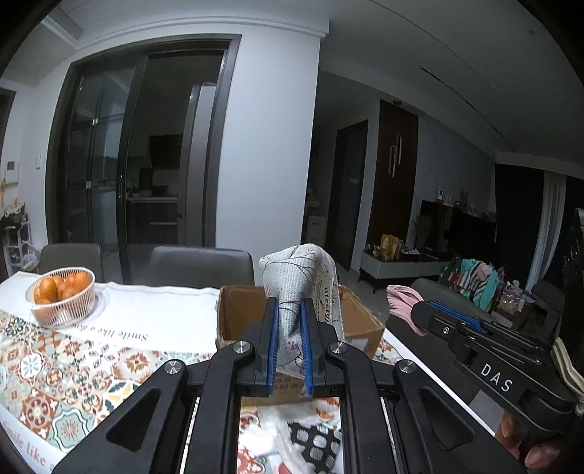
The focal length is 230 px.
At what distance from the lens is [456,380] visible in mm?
334

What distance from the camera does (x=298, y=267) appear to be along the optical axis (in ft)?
0.44

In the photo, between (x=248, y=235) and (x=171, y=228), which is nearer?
(x=248, y=235)

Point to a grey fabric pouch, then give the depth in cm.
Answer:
(298, 281), 12.8 cm

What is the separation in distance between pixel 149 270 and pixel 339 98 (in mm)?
3261

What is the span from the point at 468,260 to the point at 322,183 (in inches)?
121.16

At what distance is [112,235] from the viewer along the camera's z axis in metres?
1.34

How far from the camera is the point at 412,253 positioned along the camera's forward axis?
98.17 inches

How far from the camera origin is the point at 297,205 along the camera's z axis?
153.2 centimetres

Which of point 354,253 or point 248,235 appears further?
point 354,253

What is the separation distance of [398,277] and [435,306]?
259.8cm

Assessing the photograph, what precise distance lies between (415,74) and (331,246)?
2883mm

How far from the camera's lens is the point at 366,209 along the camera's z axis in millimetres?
2668

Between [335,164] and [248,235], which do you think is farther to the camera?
[335,164]

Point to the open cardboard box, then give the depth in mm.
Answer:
(237, 314), 394 mm

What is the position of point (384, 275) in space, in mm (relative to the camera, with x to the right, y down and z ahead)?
(1070, 306, 2363)

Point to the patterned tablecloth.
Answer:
[55,365]

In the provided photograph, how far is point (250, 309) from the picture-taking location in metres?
0.40

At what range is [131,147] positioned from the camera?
2703 mm

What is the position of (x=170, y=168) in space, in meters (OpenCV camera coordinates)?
(-1.906, -1.271, 3.091)
